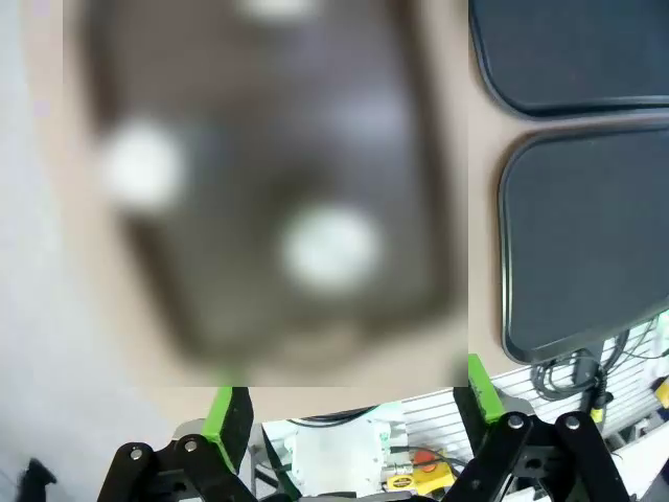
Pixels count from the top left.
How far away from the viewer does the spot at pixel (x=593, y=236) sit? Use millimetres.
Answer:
roughly 343mm
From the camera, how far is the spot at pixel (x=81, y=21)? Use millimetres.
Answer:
roughly 237mm
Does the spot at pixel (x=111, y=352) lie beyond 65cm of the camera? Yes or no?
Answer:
no
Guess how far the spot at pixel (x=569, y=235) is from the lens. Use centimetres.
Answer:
roughly 34.2cm
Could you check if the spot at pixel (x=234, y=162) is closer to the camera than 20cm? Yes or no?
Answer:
no
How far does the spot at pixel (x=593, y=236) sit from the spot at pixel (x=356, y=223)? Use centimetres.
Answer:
roughly 26.0cm
